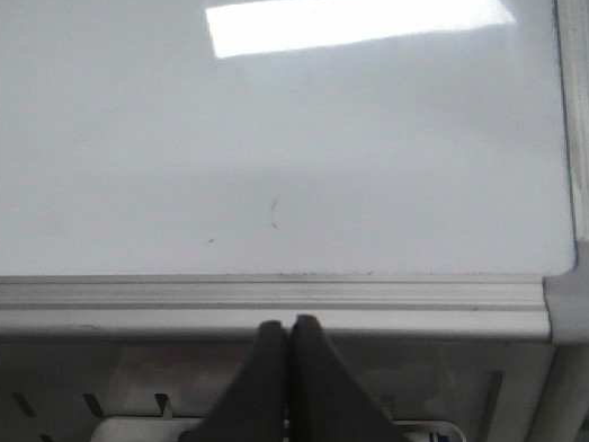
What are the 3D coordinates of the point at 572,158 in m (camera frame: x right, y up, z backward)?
(0.091, 0.021, -0.182)

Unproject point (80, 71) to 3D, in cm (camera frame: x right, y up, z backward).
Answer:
(-7.9, 5.5, -20.5)

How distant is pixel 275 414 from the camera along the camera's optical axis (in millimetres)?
79

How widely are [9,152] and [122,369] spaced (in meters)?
0.10

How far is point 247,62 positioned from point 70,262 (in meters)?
0.10

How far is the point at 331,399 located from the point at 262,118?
0.432ft

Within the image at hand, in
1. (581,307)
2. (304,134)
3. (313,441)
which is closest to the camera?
(313,441)

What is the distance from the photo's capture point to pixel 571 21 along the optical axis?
0.19 metres

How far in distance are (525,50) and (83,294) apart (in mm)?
173

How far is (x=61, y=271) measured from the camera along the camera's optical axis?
0.20 meters

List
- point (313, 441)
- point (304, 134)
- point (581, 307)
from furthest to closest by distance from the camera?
point (304, 134) > point (581, 307) > point (313, 441)

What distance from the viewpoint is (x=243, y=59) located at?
0.654 ft

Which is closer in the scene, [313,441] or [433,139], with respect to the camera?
[313,441]

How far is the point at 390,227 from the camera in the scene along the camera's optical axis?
19.0 centimetres

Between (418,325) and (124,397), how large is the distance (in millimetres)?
173

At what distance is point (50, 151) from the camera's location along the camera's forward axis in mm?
203

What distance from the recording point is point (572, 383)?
212mm

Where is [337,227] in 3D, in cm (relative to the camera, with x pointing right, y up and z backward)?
(1.5, -0.2, -19.3)

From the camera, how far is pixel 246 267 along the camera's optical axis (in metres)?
0.19

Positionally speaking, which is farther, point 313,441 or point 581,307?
point 581,307

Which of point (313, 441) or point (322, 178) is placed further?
point (322, 178)

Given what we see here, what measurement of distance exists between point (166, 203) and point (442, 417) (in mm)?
169

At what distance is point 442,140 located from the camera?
190 mm
